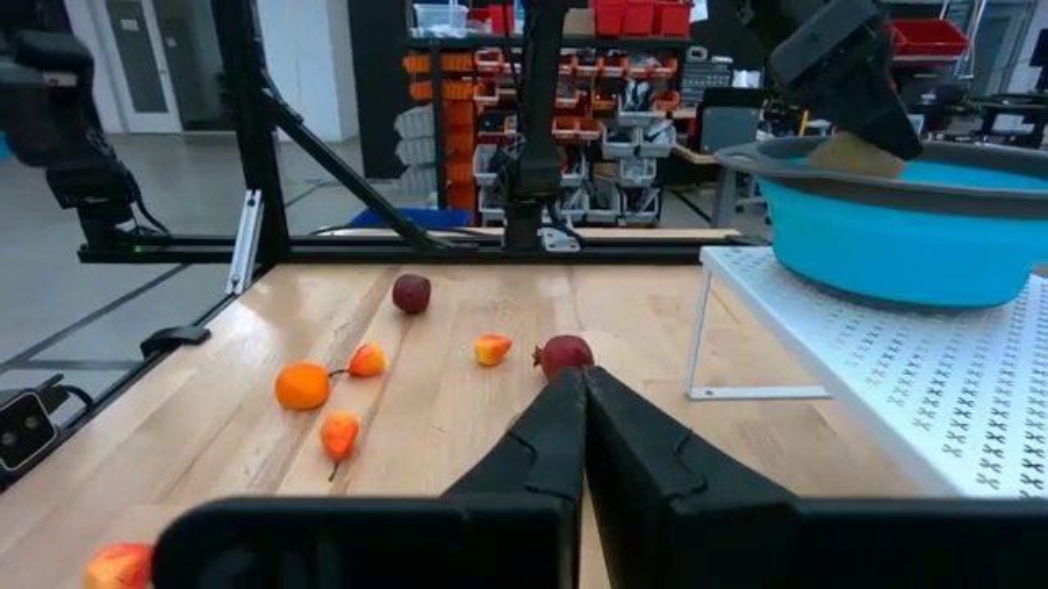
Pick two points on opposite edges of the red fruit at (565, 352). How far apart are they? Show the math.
Physical span ≈ 5.3 cm
Edges: (534, 363), (587, 346)
Span in pixels = √((587 - 534)² + (363 - 346)²) = 56 px
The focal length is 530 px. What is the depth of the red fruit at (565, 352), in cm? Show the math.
Depth = focal length · physical span / span in pixels = 530 · 5.3 / 56 = 50.2 cm
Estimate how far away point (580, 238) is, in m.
0.80
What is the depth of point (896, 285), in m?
0.30
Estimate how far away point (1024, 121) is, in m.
3.92
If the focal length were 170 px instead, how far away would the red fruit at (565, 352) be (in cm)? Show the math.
Depth = focal length · physical span / span in pixels = 170 · 5.3 / 56 = 16.1 cm
